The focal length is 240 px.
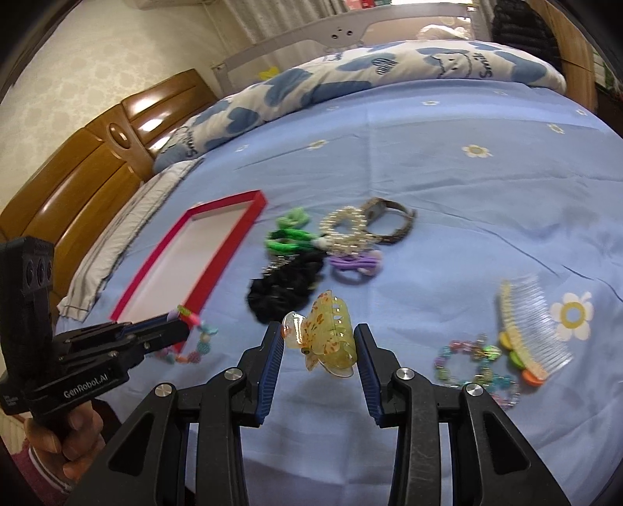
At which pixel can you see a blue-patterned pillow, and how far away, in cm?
(350, 78), 64.8 cm

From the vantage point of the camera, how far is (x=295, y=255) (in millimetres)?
258

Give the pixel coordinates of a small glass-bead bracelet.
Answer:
(474, 362)

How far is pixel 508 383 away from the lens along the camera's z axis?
106mm

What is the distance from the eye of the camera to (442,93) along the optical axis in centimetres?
51.1

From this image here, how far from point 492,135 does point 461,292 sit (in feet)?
1.18

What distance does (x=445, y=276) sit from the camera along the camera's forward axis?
183 millimetres

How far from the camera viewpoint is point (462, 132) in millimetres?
332

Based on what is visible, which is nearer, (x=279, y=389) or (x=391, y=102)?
(x=279, y=389)

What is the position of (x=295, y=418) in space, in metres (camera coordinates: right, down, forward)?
(-0.015, 0.107, 0.146)

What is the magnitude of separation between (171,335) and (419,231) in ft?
0.80

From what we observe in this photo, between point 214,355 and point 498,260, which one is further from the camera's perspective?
point 214,355

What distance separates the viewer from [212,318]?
0.25 meters

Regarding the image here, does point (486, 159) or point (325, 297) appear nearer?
point (325, 297)

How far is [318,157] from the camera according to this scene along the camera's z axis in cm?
43.0

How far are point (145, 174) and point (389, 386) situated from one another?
1355 millimetres

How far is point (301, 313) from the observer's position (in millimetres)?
212

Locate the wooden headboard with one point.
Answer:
[78,164]

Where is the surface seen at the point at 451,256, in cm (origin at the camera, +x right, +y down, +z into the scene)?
(12.3, -1.0, 19.4)

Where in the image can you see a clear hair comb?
(534,327)

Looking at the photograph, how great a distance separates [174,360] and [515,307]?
1.086ft
